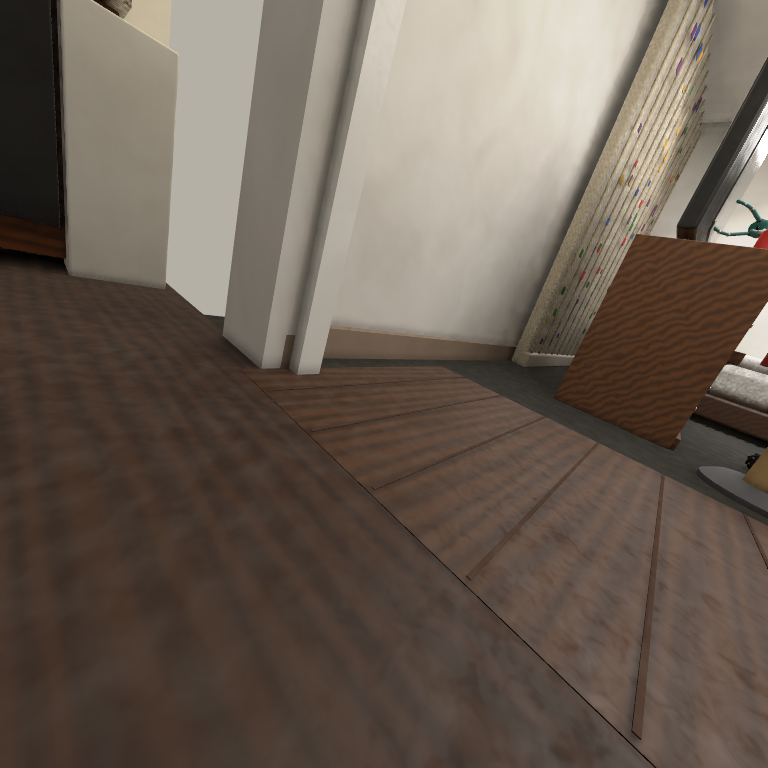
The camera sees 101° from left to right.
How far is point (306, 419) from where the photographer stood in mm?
722

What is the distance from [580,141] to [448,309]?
143.5 cm

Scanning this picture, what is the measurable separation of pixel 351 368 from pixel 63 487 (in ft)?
2.762

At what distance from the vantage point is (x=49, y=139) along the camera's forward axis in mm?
1072

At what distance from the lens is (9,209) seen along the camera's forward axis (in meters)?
1.077

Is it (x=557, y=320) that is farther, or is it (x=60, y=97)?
(x=557, y=320)

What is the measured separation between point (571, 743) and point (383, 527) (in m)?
0.285

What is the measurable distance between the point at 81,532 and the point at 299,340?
665mm

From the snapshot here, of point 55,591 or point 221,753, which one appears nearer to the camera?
point 221,753

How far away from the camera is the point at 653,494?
890mm

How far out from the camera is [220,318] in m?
1.326

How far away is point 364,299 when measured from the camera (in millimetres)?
1320

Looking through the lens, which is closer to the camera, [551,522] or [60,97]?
[551,522]

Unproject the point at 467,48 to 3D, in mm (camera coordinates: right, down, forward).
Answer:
(304, -1221, 1150)

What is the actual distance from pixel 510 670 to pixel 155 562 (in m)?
0.404

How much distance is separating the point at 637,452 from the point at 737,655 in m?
0.960

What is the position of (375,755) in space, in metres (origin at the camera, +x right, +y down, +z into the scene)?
(-0.007, 0.300, 0.255)

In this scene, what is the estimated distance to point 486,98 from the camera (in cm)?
131.3

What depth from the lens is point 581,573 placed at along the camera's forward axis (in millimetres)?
513

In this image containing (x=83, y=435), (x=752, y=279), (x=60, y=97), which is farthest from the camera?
(x=752, y=279)

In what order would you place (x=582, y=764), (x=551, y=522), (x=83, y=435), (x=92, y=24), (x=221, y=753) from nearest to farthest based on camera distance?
(x=221, y=753) → (x=582, y=764) → (x=83, y=435) → (x=551, y=522) → (x=92, y=24)

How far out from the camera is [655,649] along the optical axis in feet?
1.378

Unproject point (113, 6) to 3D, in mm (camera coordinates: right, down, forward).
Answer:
(-955, -1332, 1115)
